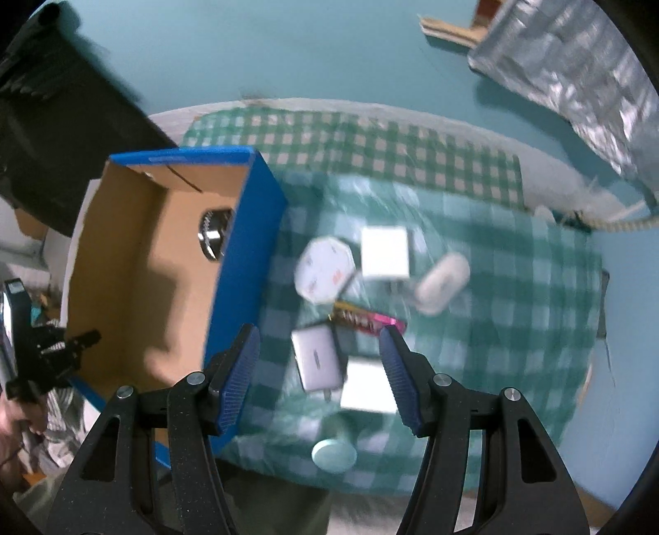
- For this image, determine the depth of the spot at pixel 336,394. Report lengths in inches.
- Somewhere near 10.1 in.
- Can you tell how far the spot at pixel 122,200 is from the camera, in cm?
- Looks like 26.4 cm.
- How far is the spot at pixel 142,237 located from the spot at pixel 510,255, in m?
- They're about 0.513 m apart.
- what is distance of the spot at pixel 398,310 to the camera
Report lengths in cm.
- That's 26.3 cm.
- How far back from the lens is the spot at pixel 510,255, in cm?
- About 25.1 cm.
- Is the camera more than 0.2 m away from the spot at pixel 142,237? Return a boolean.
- True
